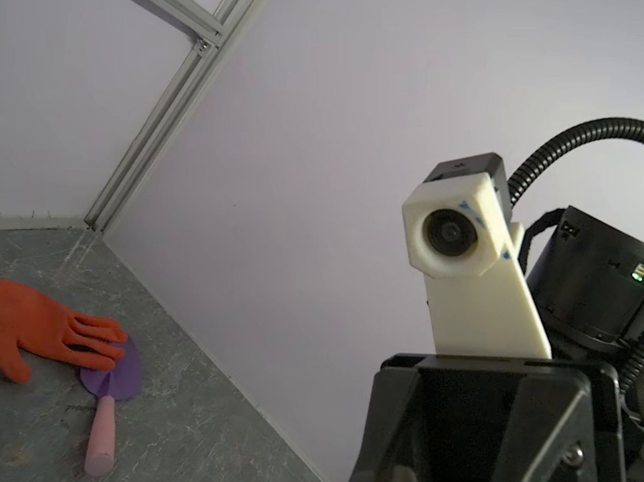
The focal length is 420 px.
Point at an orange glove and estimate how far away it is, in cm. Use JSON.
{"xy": [10, 316], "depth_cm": 48.7}
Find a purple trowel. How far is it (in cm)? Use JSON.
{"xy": [114, 384], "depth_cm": 52.7}
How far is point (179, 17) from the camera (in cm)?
60.8
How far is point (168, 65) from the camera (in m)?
0.702
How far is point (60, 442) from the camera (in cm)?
44.4
